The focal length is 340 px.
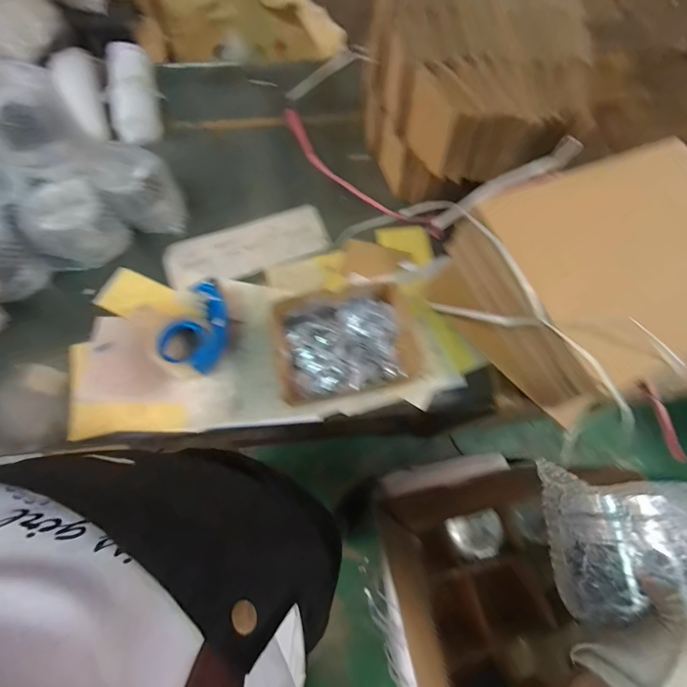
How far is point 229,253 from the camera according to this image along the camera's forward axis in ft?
2.080

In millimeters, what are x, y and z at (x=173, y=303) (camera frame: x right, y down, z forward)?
(-297, -71, 595)

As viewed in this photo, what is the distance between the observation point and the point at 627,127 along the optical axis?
0.786m

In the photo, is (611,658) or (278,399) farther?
(278,399)

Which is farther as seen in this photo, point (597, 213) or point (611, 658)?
point (597, 213)

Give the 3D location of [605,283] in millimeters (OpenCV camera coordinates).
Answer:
(481, -111, 626)

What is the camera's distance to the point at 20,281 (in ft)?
1.851

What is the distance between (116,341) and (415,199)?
0.595 meters

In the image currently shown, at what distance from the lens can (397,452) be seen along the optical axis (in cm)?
123.1

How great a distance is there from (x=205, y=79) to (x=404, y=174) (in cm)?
53.3

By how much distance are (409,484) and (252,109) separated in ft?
3.017

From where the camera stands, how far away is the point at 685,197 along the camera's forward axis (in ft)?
1.848

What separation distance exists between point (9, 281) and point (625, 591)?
0.885m

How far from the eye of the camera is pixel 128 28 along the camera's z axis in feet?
3.304

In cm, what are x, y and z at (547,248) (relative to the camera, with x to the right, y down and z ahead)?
(39.4, -18.3, 65.8)

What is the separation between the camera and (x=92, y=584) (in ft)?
0.544

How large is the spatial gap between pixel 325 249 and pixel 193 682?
59.5cm

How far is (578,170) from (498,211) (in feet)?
0.467

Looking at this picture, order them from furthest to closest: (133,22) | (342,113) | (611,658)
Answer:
(133,22)
(342,113)
(611,658)

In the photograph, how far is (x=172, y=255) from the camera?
0.629 m

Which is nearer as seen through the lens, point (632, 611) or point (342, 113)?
point (632, 611)

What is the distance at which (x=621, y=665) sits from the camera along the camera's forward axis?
0.259m

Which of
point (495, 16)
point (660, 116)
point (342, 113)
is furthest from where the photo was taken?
point (660, 116)
